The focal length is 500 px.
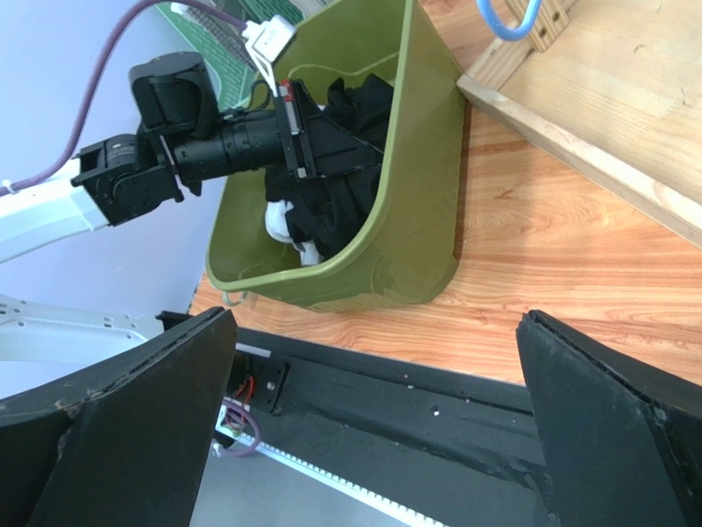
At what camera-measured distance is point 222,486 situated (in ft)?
2.27

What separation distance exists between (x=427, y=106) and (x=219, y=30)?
0.47 metres

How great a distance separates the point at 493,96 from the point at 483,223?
0.14 metres

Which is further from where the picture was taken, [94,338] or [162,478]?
[94,338]

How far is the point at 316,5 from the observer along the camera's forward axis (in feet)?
2.73

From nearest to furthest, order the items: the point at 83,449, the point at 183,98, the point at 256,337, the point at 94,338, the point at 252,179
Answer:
the point at 83,449 < the point at 183,98 < the point at 94,338 < the point at 252,179 < the point at 256,337

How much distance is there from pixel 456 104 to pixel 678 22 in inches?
9.37

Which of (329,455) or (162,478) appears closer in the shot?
(162,478)

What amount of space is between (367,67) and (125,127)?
481mm

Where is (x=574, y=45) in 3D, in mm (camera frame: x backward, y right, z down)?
(-555, 258, -250)

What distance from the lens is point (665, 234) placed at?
0.42m

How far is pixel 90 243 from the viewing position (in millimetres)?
887

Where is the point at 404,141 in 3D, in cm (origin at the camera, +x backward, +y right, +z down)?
(-47.2, 5.1, -11.6)

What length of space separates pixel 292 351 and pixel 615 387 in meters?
0.64

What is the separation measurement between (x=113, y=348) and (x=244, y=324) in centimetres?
23.6

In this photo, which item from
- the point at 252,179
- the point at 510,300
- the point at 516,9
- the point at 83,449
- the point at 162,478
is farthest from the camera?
the point at 252,179

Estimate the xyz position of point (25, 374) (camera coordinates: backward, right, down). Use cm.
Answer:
(-81.2, -51.6, 17.6)

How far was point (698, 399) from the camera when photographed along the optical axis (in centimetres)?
7.6

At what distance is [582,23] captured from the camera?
56.0 cm

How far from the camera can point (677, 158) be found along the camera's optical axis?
0.43 m

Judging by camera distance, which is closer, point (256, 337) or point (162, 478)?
point (162, 478)

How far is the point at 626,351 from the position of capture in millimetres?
413

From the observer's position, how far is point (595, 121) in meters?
0.50
